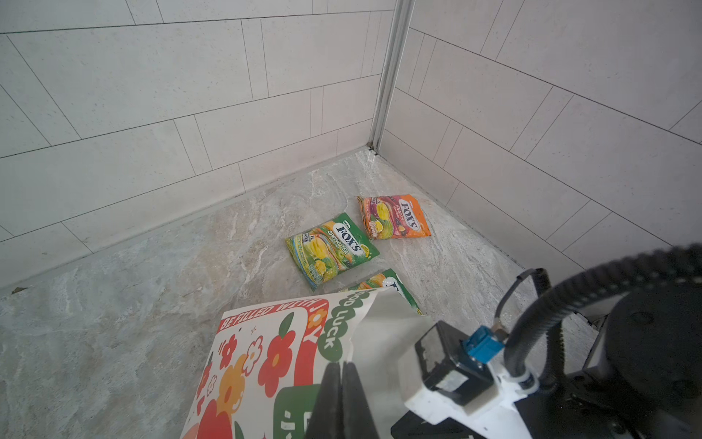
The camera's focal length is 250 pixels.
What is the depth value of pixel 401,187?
~0.706 m
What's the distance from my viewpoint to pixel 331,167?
~0.731 m
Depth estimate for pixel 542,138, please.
~0.499 m
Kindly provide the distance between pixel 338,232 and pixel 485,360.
~0.429 m
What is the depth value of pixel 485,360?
~0.138 m
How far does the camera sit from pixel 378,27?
~0.605 m
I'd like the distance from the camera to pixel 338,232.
~0.553 m
